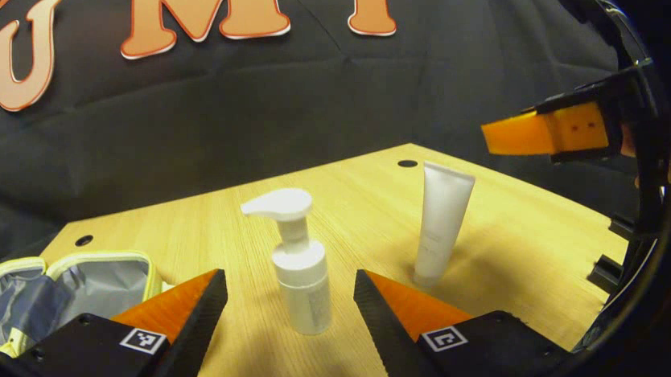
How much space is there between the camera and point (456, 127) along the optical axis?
847 millimetres

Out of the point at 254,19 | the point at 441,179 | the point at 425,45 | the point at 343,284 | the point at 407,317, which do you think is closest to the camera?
the point at 407,317

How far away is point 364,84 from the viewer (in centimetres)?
67.0

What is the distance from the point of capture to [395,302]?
0.114 m

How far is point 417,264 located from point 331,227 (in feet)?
0.652

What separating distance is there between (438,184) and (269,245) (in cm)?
29.7

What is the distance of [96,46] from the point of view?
0.278m

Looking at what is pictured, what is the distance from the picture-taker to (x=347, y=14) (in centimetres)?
51.9

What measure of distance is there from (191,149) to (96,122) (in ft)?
0.860

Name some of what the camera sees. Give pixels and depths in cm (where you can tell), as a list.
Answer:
- white tube (442, 222): 25.1 cm
- white pump bottle (302, 270): 19.2 cm
- small pale-yellow suitcase (56, 286)

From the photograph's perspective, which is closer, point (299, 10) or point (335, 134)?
point (299, 10)

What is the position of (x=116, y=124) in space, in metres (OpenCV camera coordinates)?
(-0.495, -0.162, 0.413)

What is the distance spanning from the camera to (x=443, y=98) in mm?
821

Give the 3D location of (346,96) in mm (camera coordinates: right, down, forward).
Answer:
(37, -282, 665)

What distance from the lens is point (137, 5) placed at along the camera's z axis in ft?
0.900

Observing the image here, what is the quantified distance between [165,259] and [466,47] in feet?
2.922

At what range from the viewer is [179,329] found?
7.4 cm

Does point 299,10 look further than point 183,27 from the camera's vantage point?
Yes
